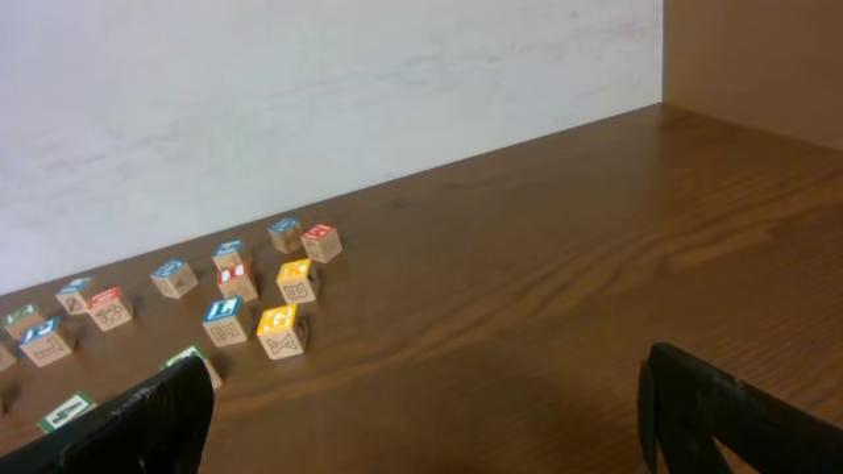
Input: Closer to the TCP: the yellow-faced cube @ (282, 329) or the blue-edged cube @ (227, 321)? Answer in a sentence.
Output: Go with the yellow-faced cube.
